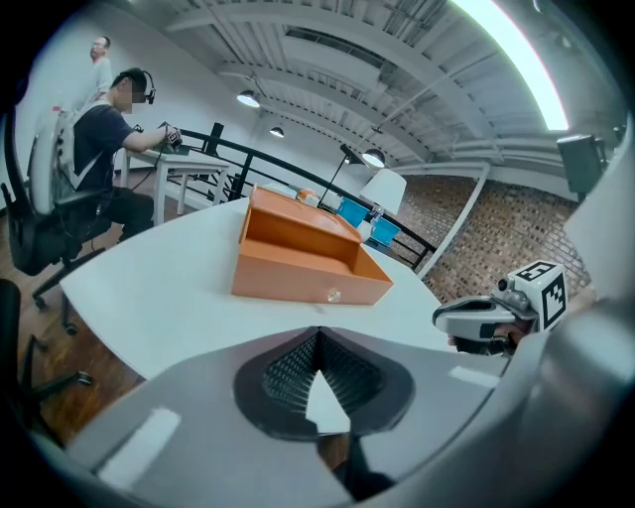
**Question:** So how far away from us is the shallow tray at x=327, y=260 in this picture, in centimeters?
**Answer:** 31.4 cm

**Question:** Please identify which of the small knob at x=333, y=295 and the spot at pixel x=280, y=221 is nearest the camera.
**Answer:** the small knob at x=333, y=295

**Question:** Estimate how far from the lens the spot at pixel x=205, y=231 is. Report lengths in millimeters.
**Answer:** 214 mm

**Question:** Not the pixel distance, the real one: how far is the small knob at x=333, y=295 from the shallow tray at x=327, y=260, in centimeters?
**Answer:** 13.2 cm

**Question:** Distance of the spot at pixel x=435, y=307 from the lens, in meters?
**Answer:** 0.401 m

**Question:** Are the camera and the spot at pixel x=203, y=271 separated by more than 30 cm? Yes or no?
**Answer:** no

